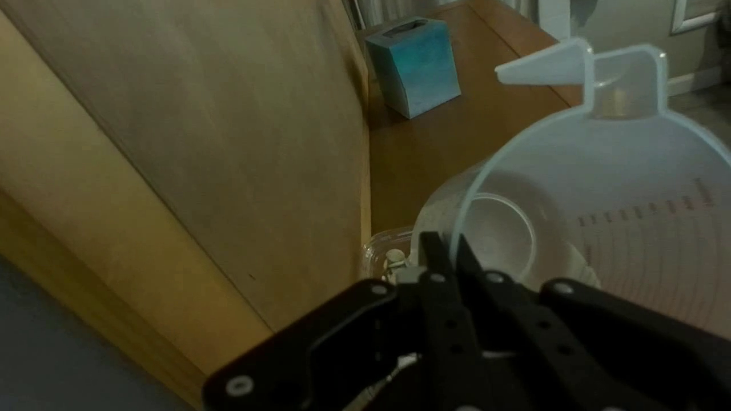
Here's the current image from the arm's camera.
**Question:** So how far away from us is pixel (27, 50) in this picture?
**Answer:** 12.8 centimeters or so.

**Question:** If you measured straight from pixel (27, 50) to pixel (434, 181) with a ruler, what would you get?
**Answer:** Around 49.3 centimeters.

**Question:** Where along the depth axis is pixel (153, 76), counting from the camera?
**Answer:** 18.4 centimeters or so.

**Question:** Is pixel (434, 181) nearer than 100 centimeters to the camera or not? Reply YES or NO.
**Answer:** YES

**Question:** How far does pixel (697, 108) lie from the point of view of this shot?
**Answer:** Looks like 206.5 centimeters.

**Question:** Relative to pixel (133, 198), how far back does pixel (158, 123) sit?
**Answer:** 2.5 centimeters, approximately.

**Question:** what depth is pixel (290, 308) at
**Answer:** Depth: 24.9 centimeters.

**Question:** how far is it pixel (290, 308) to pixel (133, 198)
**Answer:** 12.2 centimeters

